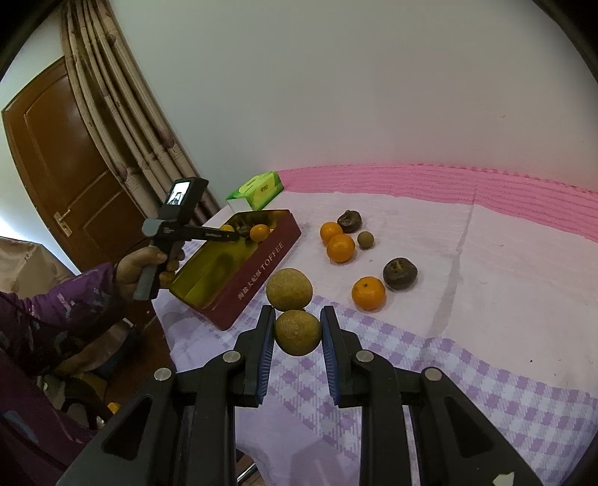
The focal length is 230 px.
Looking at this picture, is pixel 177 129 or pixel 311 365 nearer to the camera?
pixel 311 365

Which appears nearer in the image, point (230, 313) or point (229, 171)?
point (230, 313)

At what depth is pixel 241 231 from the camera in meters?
0.49

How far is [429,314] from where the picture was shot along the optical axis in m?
0.22

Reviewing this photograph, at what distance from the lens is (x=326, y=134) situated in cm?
56.1

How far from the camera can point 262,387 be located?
72 millimetres

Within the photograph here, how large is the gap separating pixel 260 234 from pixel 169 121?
3.809ft

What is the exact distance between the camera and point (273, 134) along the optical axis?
67.9 cm

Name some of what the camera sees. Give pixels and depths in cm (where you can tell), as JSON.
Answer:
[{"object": "small rough tan fruit", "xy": [298, 332], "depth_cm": 10.3}, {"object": "checked cloth", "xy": [486, 374]}, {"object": "larger tan fruit", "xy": [289, 289], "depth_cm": 11.8}]

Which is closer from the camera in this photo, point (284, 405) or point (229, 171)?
point (284, 405)

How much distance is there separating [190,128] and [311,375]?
1.19m

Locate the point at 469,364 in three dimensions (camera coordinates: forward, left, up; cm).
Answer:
(15.1, -16.0, -10.3)

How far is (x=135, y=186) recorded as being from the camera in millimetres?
1021

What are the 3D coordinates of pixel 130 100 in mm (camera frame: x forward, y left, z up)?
(821, 961, 882)

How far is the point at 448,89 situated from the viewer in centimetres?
28.1

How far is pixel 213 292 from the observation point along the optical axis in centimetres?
40.5

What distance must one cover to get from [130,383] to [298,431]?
57.29 inches

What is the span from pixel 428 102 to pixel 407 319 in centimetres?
41.6
